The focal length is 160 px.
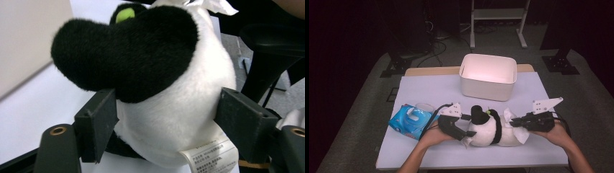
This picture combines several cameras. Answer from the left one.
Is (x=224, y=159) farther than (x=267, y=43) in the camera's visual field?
No

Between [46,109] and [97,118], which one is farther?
[46,109]

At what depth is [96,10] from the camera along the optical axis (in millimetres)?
396

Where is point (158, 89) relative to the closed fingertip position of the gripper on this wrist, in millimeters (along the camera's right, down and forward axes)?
(-5, -5, -2)

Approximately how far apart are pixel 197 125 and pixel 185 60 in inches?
1.78

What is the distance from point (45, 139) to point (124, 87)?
0.054 meters

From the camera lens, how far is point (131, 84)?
0.358ft

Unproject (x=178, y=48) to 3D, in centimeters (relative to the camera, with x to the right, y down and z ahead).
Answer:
(1.9, -2.7, 11.1)

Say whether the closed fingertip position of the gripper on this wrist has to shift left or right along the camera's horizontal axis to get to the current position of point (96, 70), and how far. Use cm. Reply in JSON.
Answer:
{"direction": "left", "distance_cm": 4.9}

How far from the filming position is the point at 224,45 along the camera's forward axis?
5.119 ft

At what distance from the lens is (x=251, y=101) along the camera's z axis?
0.080 m

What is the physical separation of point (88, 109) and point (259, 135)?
7.7 centimetres

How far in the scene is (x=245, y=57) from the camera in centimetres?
146.3

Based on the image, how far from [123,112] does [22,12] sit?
19.4 centimetres

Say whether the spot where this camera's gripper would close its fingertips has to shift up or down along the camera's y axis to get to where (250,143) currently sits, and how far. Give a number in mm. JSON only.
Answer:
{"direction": "down", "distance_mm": 19}

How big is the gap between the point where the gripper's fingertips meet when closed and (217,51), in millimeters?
56

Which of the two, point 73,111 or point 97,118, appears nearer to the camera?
point 97,118

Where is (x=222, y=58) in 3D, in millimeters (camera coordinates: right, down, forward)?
(55, -22, 123)

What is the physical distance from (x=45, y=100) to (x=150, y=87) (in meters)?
0.191

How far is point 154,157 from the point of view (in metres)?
0.131

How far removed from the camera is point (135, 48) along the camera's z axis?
4.29 inches

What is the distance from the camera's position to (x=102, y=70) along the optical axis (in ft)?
0.353

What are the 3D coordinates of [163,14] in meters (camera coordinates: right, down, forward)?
(0.008, -0.051, 0.110)

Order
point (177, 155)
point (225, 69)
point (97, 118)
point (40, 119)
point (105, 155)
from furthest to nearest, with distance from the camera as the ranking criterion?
point (40, 119) > point (105, 155) > point (177, 155) > point (225, 69) > point (97, 118)

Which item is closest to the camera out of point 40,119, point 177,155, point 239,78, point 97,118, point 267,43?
point 97,118

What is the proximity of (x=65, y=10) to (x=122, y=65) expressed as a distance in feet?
0.711

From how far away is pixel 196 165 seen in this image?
0.097 metres
